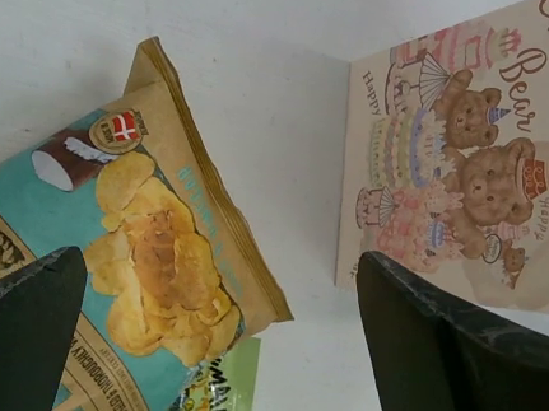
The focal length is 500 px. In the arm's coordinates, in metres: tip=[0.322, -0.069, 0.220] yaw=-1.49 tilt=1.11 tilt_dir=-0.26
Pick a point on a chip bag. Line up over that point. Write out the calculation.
Chip bag: pixel (131, 302)
Going straight down, the gripper lands at: (94, 262)
Error right in the picture: about 0.019 m
Error up in the picture: about -0.020 m
Picture right, in the arm's axes = (cos(yaw), sin(yaw)) = (cos(-1.49), sin(-1.49)) = (0.081, -0.997)
Picture up, in the arm's axes = (-sin(yaw), cos(yaw)) = (0.997, 0.081)
Move = error right * picture right + error up * picture up = 0.019 * (0.081, -0.997) + (-0.020) * (0.997, 0.081) = (-0.018, -0.021) m
Goal = tip + move = (0.322, -0.069) + (-0.018, -0.021) = (0.304, -0.090) m
Length of the move = sqrt((-0.018)^2 + (-0.021)^2) = 0.028 m
Lined up before moving (within 0.02 m)? 0.028 >= 0.02, so no
